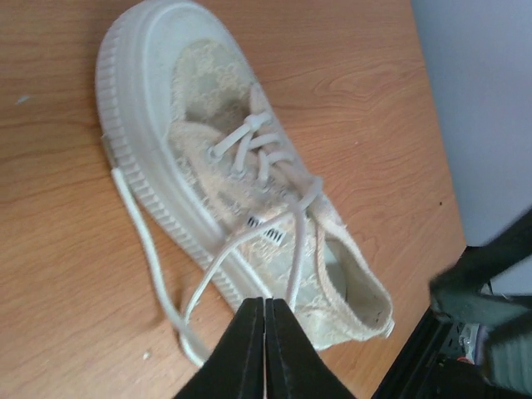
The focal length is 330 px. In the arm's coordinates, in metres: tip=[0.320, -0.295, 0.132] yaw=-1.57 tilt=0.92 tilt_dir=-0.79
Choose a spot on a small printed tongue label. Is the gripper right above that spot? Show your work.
Small printed tongue label: pixel (274, 234)
Where the gripper would land: (121, 287)
Gap right in the picture ≈ 0.061 m
Gap up in the picture ≈ 0.029 m
Picture right, in the arm's axes = (cos(yaw), sin(yaw)) = (cos(-1.57), sin(-1.57)) = (0.001, -1.000)
Picture up, in the arm's axes = (-sin(yaw), cos(yaw)) = (1.000, 0.001)
Move = gap right × picture right + gap up × picture up = 0.061 × (0.001, -1.000) + 0.029 × (1.000, 0.001) = (0.029, -0.061) m
New position = tip + move = (0.320, -0.295) + (0.029, -0.061) = (0.349, -0.356) m
Length of the move = √(0.029² + (-0.061)²) = 0.068 m
Lined up (within 0.02 m)? 0.068 ≥ 0.02, so no
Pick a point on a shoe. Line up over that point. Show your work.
Shoe: pixel (196, 141)
Where the gripper would land: (121, 287)
Gap right in the picture ≈ 0.017 m
Gap up in the picture ≈ 0.077 m
Picture right, in the arm's axes = (cos(yaw), sin(yaw)) = (cos(-1.57), sin(-1.57)) = (0.001, -1.000)
Picture up, in the arm's axes = (-sin(yaw), cos(yaw)) = (1.000, 0.001)
Move = gap right × picture right + gap up × picture up = 0.017 × (0.001, -1.000) + 0.077 × (1.000, 0.001) = (0.077, -0.017) m
New position = tip + move = (0.320, -0.295) + (0.077, -0.017) = (0.397, -0.312) m
Length of the move = √(0.077² + (-0.017)²) = 0.079 m
Already lined up (within 0.02 m)? 0.079 ≥ 0.02, so no
